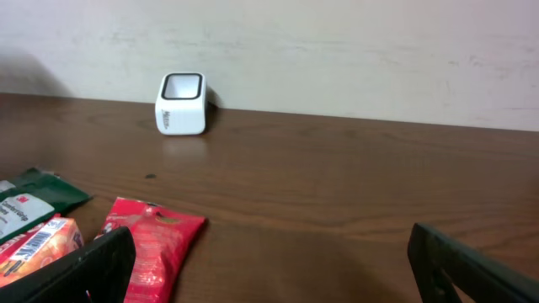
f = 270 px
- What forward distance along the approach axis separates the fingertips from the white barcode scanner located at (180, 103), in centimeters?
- The forward offset of the white barcode scanner located at (180, 103) from the gripper's fingertips along the gripper's axis is 39.6cm.
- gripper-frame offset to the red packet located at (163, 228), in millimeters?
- The TCP reaches the red packet located at (163, 228) after a tool-frame translation of 103mm left, 112mm down and 141mm forward.
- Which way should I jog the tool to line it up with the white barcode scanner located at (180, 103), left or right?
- Measured against the claw, the white barcode scanner located at (180, 103) lies left.
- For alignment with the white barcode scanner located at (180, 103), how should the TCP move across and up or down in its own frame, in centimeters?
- In the end effector's frame, pointing the fingers straight at the white barcode scanner located at (180, 103) calls for a shift of 15.4cm left and 5.3cm down.
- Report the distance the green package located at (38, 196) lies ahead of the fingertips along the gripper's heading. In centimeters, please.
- Measured along the approach axis, the fingertips are short of the green package located at (38, 196) by 20.5cm.
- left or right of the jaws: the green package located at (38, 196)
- With respect to the fingers, the green package located at (38, 196) is located on the left.
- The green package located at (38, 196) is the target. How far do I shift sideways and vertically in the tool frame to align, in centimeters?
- In the tool frame, pointing the fingers straight at the green package located at (38, 196) calls for a shift of 28.3cm left and 11.8cm down.
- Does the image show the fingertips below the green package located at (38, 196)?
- Yes.
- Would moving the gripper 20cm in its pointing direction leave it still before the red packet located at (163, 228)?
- No.
